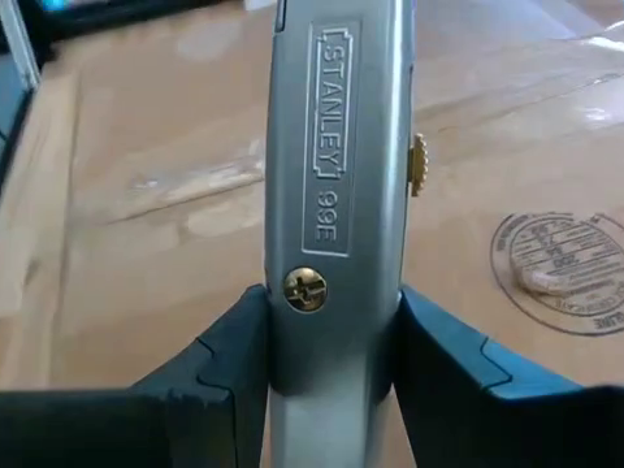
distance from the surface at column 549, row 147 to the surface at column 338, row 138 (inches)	15
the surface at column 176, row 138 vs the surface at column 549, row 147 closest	surface at column 549, row 147
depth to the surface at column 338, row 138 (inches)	3
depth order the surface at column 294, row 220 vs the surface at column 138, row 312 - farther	surface at column 138, row 312
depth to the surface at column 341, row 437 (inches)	4
